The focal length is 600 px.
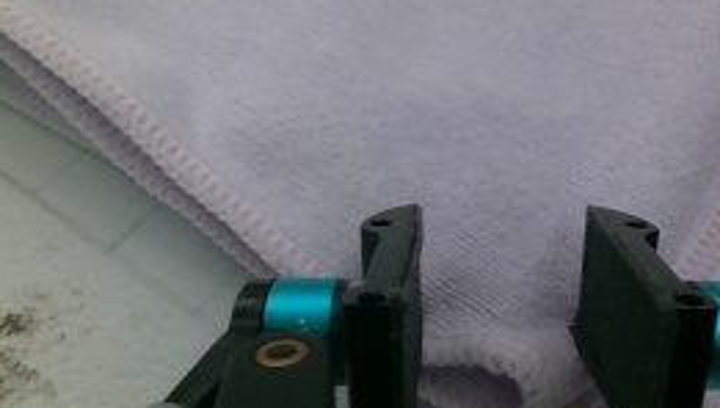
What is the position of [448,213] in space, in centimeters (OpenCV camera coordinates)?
(1.7, 0.2, 11.2)

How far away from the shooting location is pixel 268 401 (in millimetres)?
63

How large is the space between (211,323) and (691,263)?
9.1 centimetres

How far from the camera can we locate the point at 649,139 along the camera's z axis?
5.00 inches

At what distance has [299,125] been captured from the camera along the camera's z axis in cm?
12.4

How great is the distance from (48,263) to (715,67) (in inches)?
6.36

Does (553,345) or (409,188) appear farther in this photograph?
(409,188)

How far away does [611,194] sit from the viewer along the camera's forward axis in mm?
116

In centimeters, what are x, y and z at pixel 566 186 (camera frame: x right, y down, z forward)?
(4.2, -0.4, 11.8)

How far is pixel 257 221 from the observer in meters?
0.104

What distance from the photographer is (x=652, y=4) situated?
0.522 feet

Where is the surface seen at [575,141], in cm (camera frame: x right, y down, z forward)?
(4.7, -1.4, 12.7)

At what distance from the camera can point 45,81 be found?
11.4cm

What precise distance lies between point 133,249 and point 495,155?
0.252 feet

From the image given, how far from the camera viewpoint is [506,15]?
158mm

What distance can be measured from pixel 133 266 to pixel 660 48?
13.7 centimetres

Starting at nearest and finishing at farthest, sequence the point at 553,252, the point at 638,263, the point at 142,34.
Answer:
the point at 638,263, the point at 553,252, the point at 142,34

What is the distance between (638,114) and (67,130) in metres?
0.129

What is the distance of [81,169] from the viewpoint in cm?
14.1

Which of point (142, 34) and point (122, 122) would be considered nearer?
point (122, 122)

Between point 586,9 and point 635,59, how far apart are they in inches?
0.85

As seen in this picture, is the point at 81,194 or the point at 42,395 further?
the point at 81,194

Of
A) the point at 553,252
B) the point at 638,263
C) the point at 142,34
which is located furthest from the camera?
the point at 142,34
